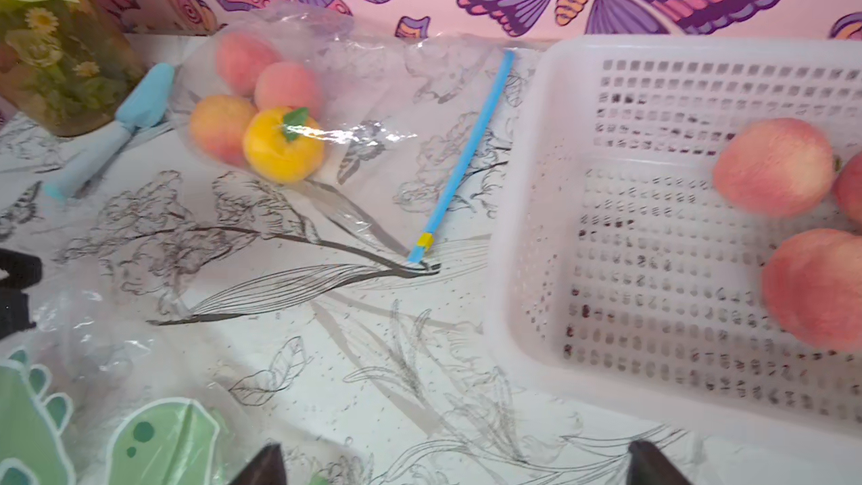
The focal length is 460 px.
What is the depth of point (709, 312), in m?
0.340
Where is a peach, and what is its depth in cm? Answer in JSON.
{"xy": [774, 170], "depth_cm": 32.1}
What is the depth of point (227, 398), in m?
0.368
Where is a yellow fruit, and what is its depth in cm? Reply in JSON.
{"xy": [283, 158], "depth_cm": 43.0}
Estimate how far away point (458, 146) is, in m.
0.468
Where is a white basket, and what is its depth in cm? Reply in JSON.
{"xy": [625, 316], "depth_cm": 34.8}
